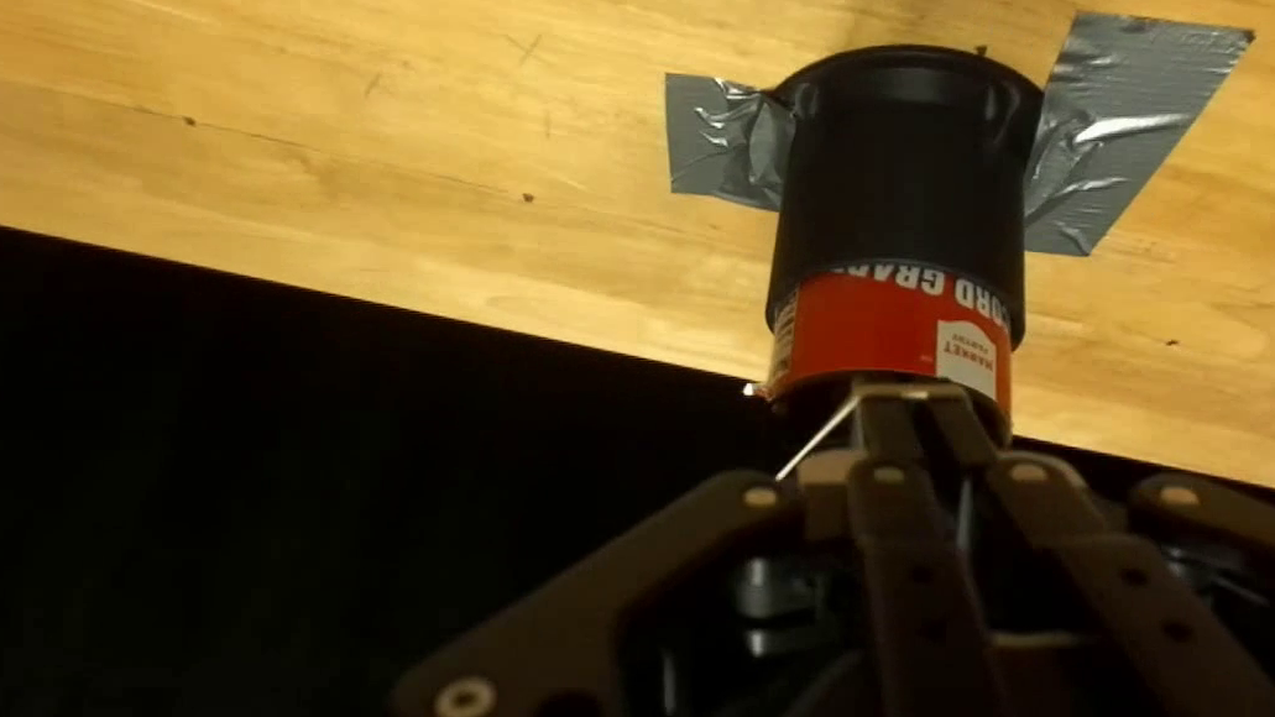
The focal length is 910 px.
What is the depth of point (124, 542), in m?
0.635
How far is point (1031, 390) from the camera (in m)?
0.497
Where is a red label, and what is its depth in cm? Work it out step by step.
Pixel: (898, 318)
Edge pixels: (775, 325), (1010, 344)
Span in pixels = sqrt((1010 - 775)^2 + (344 - 325)^2) = 236 px
Physical span ≈ 6.7 cm
Distance from the camera = focal length * physical span / span in pixels = 910 * 6.7 / 236 = 25.8 cm
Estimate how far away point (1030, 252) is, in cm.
36.9
